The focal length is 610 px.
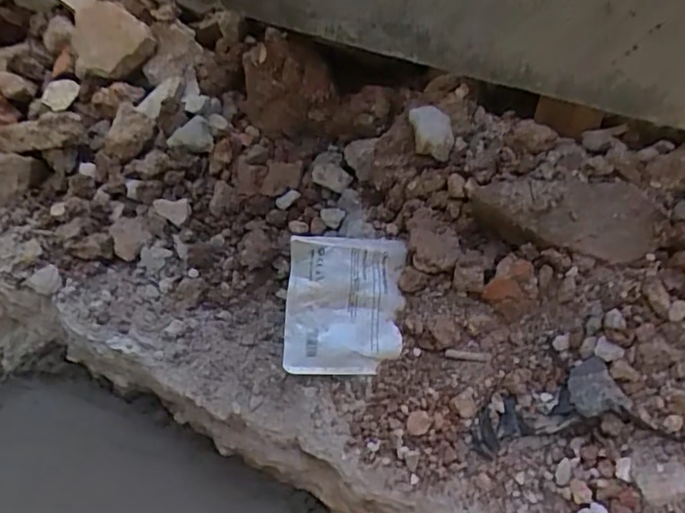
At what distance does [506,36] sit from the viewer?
45.9 centimetres

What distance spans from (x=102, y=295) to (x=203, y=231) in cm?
10.9

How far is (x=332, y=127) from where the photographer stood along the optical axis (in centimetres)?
59.1

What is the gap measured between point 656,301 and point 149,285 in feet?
1.39

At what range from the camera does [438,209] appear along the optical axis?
0.49 meters

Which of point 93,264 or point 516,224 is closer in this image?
point 516,224

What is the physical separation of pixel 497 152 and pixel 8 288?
0.48 meters

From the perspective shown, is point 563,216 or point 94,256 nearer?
point 563,216

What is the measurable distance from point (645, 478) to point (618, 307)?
11.8 centimetres

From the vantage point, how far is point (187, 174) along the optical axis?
1.942 ft

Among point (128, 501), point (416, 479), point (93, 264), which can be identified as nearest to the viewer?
point (416, 479)

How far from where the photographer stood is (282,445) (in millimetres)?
495

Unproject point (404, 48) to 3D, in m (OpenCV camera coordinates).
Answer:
(0.050, -0.168, 0.490)

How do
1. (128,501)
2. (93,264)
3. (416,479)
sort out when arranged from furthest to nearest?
(93,264) > (128,501) > (416,479)

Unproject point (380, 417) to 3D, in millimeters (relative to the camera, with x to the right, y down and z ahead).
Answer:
(29, 125, 472)

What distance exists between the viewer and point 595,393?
0.43m

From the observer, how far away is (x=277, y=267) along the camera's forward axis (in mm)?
550

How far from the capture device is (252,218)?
57.8 cm

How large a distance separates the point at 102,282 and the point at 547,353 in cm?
39.9

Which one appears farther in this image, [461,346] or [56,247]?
[56,247]

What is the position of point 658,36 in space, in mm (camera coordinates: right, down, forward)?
(217, -151, 416)

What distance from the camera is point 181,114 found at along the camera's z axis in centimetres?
62.1

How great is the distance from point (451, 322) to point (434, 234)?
7.1cm
